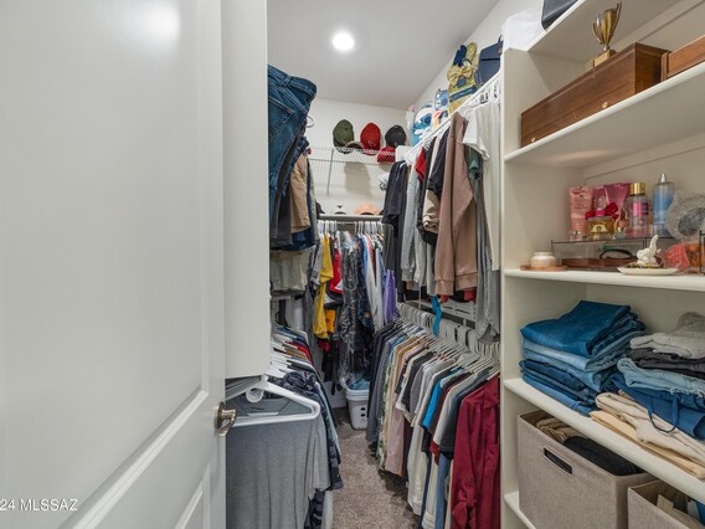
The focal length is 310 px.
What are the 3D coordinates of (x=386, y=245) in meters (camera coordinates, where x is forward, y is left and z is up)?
(2.01, -0.23, 0.12)

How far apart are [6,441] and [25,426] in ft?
0.06

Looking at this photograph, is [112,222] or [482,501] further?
[482,501]

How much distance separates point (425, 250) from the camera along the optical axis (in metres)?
1.49

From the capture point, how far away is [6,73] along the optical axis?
0.30m

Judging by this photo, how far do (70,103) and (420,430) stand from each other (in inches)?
65.8

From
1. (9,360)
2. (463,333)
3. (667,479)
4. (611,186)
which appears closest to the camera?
(9,360)

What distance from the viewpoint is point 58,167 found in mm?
351

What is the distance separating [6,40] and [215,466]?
88 cm

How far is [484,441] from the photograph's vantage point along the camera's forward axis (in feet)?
3.79

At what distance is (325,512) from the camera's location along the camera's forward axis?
3.66 ft

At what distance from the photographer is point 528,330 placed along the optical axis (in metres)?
1.03

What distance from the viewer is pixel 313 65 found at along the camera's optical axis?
2361 mm

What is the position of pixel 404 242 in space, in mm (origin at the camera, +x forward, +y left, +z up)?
(1634, -277, 114)

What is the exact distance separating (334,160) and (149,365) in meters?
2.60

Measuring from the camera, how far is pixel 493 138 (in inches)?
46.0

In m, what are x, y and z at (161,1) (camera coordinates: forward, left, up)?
(0.56, 0.33, 0.45)

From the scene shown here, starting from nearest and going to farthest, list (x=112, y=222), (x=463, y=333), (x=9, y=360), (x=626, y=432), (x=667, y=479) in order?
(x=9, y=360), (x=112, y=222), (x=667, y=479), (x=626, y=432), (x=463, y=333)

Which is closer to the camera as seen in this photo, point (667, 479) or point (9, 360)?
point (9, 360)

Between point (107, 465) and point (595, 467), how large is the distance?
99 cm

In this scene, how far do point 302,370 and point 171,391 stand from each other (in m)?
0.73

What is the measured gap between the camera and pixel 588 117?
2.50ft
